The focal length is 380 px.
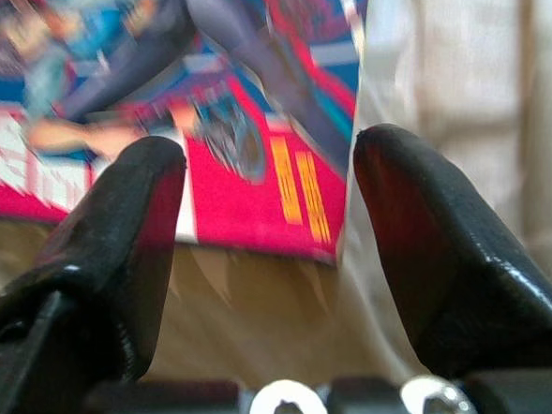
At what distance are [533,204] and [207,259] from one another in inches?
4.48

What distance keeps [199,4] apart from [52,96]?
78 mm

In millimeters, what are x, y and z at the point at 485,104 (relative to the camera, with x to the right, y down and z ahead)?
(72, -35, 128)

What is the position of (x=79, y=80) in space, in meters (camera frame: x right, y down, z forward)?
(-0.089, -0.057, 0.163)

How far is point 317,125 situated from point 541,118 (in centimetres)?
7.4

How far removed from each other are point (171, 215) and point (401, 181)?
0.049 meters

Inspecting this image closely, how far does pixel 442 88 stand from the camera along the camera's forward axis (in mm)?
132

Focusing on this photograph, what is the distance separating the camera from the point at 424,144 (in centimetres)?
8.0

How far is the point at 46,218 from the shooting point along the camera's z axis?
152 millimetres

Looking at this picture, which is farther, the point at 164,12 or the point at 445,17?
the point at 164,12

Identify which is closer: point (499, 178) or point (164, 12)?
point (499, 178)

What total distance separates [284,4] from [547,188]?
116mm

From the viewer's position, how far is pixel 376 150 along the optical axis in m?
0.092

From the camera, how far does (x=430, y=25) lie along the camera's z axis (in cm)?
13.8

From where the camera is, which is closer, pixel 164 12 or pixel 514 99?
pixel 514 99

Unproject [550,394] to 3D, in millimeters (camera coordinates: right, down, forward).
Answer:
(36, 24, 50)

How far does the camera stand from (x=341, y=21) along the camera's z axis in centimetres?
14.3

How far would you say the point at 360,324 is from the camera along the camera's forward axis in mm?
134

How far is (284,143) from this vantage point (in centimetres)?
13.8

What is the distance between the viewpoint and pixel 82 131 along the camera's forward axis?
0.156 meters

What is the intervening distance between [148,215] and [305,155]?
82 mm
